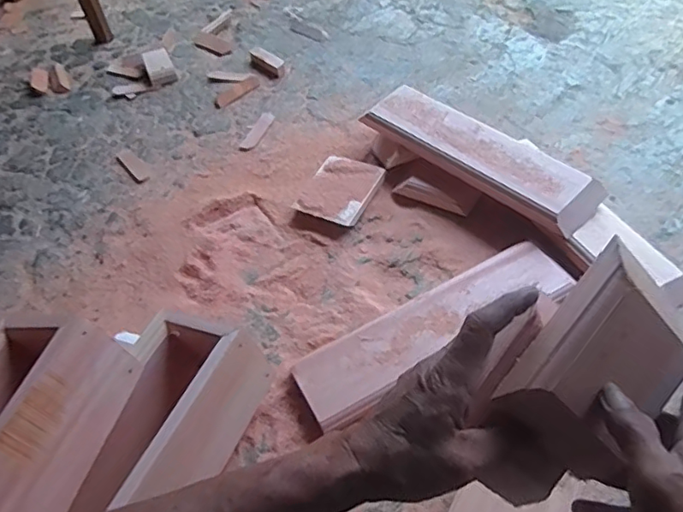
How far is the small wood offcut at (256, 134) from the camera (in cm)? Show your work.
Endpoints: (270, 112), (244, 151)
True size: about 9.5 cm
Size in pixels = sqrt((270 - 244)^2 + (151 - 112)^2) = 47 px
Focal length: about 570 px
Depth = focal length * true size / size in pixels = 570 * 9.5 / 47 = 115.2 cm
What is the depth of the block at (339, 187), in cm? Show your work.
Endpoints: (292, 207), (385, 171)
True size: about 17.3 cm
Size in pixels = sqrt((385 - 292)^2 + (207 - 171)^2) = 100 px
Depth = focal length * true size / size in pixels = 570 * 17.3 / 100 = 98.6 cm
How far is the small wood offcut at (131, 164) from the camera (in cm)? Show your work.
Endpoints: (121, 150), (147, 180)
True size: about 7.7 cm
Size in pixels = sqrt((147 - 121)^2 + (180 - 150)^2) = 40 px
Depth = focal length * true size / size in pixels = 570 * 7.7 / 40 = 109.7 cm
